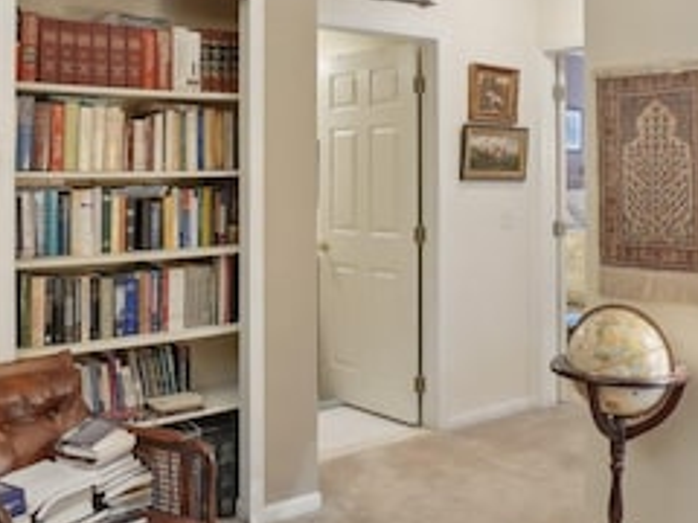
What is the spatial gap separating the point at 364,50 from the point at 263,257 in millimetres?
2062

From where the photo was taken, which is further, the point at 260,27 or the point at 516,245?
the point at 516,245

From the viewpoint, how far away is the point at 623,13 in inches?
115

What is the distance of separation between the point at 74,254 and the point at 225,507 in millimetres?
1218

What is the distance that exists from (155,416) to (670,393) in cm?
188

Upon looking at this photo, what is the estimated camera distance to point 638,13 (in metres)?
2.88

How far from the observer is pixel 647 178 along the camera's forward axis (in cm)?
289

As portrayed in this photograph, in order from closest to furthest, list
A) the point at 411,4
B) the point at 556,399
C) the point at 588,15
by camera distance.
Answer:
the point at 588,15
the point at 411,4
the point at 556,399

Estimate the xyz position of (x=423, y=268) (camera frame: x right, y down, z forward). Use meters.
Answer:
(0.42, 0.03, 4.90)

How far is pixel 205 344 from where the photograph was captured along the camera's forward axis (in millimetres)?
3858

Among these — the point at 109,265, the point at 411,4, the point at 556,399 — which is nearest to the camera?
the point at 109,265

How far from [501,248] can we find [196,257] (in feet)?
7.04

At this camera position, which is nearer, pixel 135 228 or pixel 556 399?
pixel 135 228

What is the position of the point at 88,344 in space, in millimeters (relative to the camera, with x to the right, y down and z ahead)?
(-965, 299, 3293)

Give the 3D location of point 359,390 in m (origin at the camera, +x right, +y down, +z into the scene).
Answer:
(0.07, 0.77, 5.35)

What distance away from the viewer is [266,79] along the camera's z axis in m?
3.48

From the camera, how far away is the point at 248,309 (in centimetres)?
352

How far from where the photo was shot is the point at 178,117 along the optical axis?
3472 millimetres

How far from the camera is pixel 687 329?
9.30 feet

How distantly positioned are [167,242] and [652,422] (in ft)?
6.27

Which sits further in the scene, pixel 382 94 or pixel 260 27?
pixel 382 94

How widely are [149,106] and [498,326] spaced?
255 cm

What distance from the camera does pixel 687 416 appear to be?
286 cm
